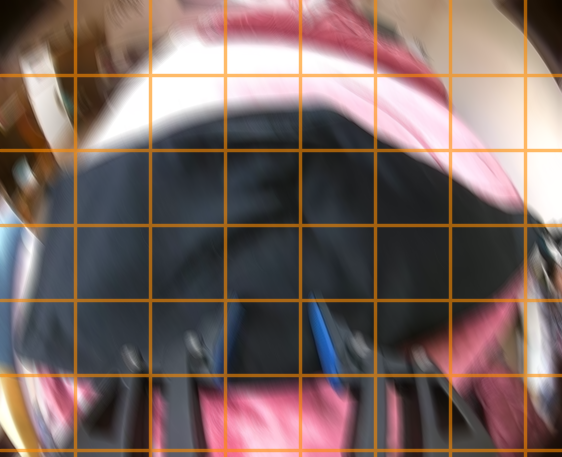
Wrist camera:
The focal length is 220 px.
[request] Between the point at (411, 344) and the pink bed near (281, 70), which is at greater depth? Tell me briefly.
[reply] The pink bed near (281, 70), by depth.
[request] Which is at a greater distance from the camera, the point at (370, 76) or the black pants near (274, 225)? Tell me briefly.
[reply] Probably the point at (370, 76).
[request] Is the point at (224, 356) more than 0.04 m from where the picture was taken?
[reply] Yes
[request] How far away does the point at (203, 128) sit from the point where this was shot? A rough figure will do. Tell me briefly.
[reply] 0.16 m or so.
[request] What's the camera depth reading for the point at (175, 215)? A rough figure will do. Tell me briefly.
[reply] Approximately 0.14 m.
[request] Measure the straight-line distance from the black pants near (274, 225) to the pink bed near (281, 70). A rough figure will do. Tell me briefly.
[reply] My estimate is 0.40 m.
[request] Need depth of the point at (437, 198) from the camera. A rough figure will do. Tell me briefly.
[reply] 0.18 m or so.
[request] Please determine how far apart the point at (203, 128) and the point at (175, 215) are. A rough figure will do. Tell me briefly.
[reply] Best guess: 0.08 m.
